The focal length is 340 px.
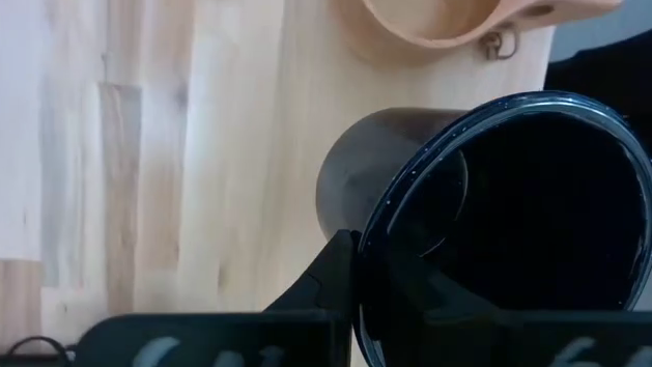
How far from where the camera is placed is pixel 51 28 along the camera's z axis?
31.2cm

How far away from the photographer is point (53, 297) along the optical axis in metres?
0.348

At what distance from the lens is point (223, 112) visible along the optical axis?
35.1 cm

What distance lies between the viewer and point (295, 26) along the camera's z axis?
0.699ft

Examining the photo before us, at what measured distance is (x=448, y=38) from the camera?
16.4 centimetres

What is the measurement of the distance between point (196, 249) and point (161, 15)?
0.790 feet

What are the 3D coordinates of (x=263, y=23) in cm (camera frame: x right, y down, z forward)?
(-6.4, -16.4, 34.5)

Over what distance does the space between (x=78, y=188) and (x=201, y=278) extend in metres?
0.155

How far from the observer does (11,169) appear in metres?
0.323

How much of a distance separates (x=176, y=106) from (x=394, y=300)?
13.19 inches

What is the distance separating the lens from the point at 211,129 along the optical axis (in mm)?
352

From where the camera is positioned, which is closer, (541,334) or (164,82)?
(541,334)

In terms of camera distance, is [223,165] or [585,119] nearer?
[585,119]

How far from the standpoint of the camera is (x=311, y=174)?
229 millimetres

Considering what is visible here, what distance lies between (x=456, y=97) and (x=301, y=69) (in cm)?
11.3

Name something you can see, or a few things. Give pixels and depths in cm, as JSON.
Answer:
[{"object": "pale wooden cup", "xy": [448, 18], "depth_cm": 20.1}, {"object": "black mug", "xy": [512, 225], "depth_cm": 14.4}]

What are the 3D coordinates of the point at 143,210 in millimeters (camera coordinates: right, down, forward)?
(-192, 29, 352)
